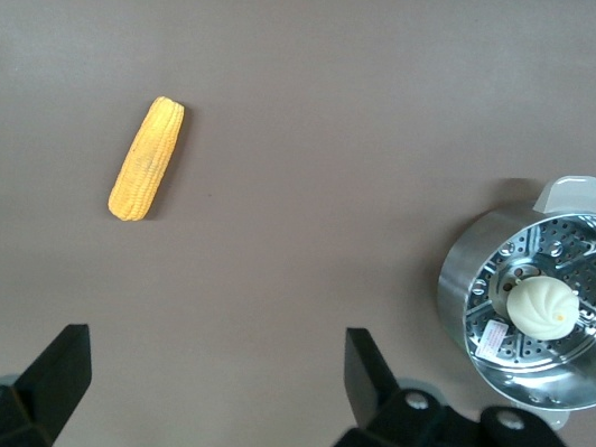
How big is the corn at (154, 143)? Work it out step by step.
Real size ≈ 15.3 cm
Endpoints: (122, 219), (172, 101)
Apparent size = sqrt((172 - 122)^2 + (219 - 101)^2) = 128 px
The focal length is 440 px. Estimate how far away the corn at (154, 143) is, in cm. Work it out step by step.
Distance from the camera = focal length * real size / apparent size = 440 * 15.3 / 128 = 52.6 cm
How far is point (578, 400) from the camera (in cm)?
52.2
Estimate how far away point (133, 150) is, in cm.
51.0
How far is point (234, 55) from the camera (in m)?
0.527
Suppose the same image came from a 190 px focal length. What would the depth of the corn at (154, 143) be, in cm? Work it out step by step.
Distance from the camera = focal length * real size / apparent size = 190 * 15.3 / 128 = 22.7 cm
